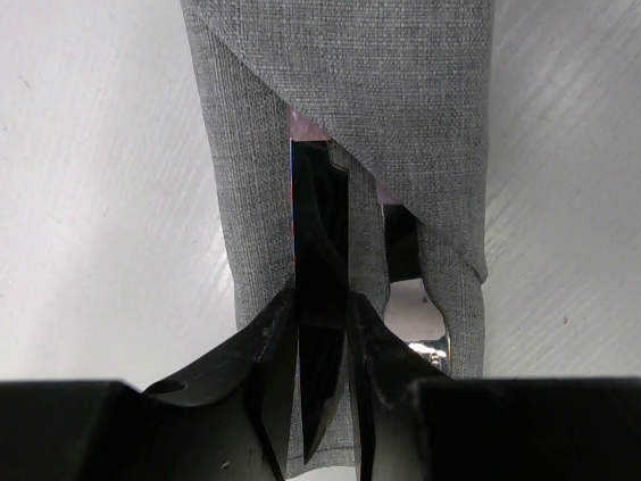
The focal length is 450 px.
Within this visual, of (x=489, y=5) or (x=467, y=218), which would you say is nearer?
(x=489, y=5)

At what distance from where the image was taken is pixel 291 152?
0.424ft

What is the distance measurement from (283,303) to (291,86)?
60mm

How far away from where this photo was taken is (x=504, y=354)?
6.50 inches

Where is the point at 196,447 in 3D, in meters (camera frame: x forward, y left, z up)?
(0.051, 0.014, -0.024)

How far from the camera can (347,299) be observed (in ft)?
0.46

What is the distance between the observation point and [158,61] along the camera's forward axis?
0.487 ft

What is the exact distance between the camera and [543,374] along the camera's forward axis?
165 mm

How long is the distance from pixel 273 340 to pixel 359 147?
0.186 feet

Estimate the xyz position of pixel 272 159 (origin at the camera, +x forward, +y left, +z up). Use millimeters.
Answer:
(131, 14, 23)

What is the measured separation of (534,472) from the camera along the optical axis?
1.12 inches

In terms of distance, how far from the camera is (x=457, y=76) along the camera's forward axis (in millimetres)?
113

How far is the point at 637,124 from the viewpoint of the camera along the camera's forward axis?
0.13 meters

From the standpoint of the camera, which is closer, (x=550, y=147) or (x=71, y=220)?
(x=550, y=147)

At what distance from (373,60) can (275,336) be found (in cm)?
7.2

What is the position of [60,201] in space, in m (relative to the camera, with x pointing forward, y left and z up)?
(0.176, 0.101, 0.015)

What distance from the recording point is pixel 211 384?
73 mm

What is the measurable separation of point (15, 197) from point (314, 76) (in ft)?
0.45

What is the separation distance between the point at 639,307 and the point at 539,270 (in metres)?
0.04

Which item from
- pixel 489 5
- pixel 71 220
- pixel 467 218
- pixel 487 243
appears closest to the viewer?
pixel 489 5

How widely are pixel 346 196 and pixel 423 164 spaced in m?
0.02

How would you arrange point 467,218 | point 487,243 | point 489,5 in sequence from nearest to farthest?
point 489,5, point 467,218, point 487,243
